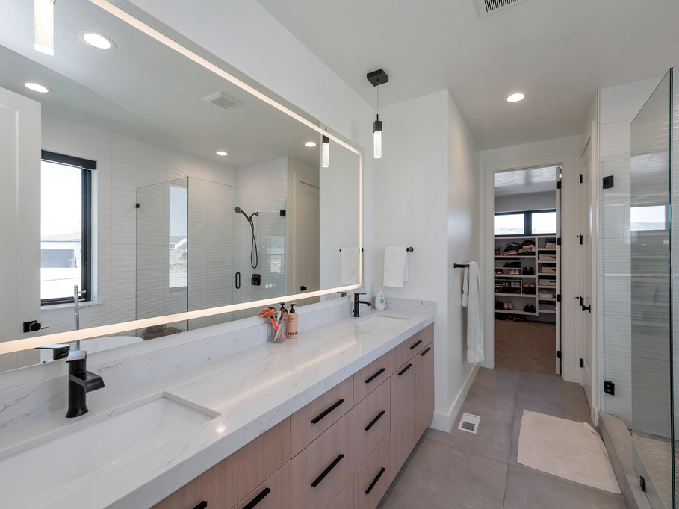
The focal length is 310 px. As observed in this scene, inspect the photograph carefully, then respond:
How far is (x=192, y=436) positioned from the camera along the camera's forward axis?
757 millimetres

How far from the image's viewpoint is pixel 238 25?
145 cm

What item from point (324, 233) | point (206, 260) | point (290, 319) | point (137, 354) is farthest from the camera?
point (324, 233)

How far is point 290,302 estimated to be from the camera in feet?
5.84

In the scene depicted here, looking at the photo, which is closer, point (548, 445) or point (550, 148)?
point (548, 445)

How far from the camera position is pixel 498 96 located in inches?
93.6

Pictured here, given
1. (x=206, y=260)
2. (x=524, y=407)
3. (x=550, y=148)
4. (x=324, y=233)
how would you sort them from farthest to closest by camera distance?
(x=550, y=148), (x=524, y=407), (x=324, y=233), (x=206, y=260)

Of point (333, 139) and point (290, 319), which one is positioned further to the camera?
point (333, 139)

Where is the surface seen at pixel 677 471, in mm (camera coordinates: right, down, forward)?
(1384, 889, 1199)

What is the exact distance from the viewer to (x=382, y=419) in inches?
61.0

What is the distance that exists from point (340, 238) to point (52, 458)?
170 centimetres

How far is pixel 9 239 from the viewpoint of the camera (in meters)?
0.84

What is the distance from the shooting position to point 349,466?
4.15ft

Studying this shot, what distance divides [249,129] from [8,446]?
1357mm

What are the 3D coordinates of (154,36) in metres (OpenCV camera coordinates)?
(-0.66, -0.78, 1.14)

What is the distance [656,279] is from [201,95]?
7.28 feet

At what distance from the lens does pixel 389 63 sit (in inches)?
78.4

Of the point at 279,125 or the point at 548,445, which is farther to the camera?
the point at 548,445

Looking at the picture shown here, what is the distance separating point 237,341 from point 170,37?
1238mm

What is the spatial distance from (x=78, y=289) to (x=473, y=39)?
221 centimetres

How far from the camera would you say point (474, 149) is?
334 cm

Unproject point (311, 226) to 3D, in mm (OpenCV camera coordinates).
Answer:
(-165, -173, 1921)

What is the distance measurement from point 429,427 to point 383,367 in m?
1.19
